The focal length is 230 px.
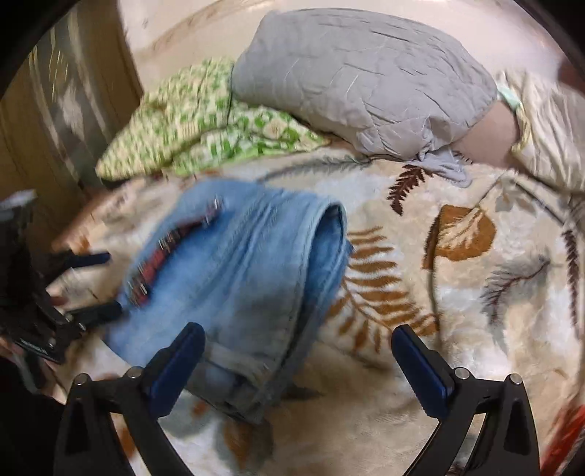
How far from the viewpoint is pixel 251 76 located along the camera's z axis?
384mm

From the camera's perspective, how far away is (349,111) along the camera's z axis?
305mm

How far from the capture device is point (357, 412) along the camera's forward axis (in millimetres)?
134

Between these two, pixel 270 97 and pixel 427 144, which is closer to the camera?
pixel 427 144

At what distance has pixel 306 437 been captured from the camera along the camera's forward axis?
0.127 m

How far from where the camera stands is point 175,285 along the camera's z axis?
0.155m

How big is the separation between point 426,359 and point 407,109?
350 mm

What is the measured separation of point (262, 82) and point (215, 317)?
474mm

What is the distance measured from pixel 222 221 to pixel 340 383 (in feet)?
0.524

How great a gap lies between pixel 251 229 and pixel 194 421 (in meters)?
0.169

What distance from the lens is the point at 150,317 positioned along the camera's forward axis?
14.3cm

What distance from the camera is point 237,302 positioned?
0.463 ft

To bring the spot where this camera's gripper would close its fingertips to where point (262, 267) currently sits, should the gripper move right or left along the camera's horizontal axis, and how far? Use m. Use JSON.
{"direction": "left", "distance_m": 0.023}

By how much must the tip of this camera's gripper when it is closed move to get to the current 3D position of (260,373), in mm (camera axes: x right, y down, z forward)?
(-21, 29, -14)

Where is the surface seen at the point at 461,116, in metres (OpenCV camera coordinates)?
(0.298, -0.254, 0.259)

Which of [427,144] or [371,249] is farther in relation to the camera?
[427,144]

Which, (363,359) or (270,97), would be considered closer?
(363,359)

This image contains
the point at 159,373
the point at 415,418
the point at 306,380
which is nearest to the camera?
the point at 159,373

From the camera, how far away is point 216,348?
0.125 m

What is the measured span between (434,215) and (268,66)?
445 mm

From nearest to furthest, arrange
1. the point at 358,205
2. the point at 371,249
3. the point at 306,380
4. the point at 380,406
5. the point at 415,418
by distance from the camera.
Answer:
the point at 415,418 → the point at 380,406 → the point at 306,380 → the point at 371,249 → the point at 358,205

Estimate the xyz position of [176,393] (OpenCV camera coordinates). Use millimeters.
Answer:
(-48, 53, 68)

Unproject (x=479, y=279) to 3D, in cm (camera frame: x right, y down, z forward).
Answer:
(19.1, 2.2, 17.5)

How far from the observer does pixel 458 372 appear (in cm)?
6.0

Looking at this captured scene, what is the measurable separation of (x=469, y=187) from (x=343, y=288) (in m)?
0.290

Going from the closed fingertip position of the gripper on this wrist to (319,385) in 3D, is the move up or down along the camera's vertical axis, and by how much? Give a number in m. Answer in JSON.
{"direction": "down", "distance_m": 0.062}

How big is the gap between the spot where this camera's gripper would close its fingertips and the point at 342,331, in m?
0.069
